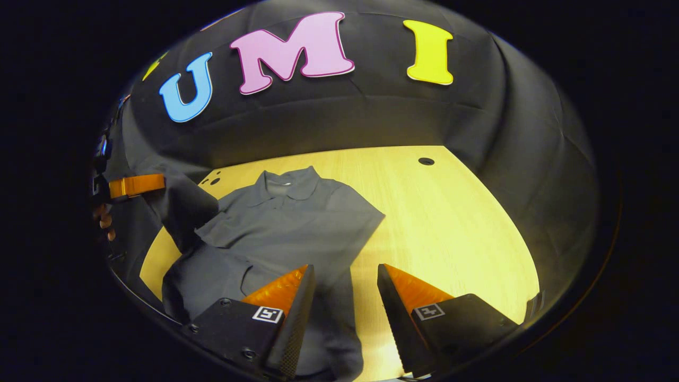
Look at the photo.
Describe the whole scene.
A dark collared shirt lies on a light wooden table, with the two black and orange fingers of a gripper in front. Behind the table is a black backdrop with large blue, pink and yellow letters on it. The view is through a wide round lens, with darkness around the edges.
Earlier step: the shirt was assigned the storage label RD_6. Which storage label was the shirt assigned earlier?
The shirt was assigned the storage label RD_6.
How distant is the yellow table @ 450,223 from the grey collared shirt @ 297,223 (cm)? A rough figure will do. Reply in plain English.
Straight-line distance, the grey collared shirt @ 297,223 to the yellow table @ 450,223: 32 centimeters.
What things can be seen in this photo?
A dark collared shirt, a light wooden table, large colourful letters on a black backdrop, and gripper fingers with orange parts are in view.
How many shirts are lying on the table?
One shirt.
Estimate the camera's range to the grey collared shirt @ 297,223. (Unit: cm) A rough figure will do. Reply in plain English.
The photo places the grey collared shirt @ 297,223 at a depth of 35 centimeters.
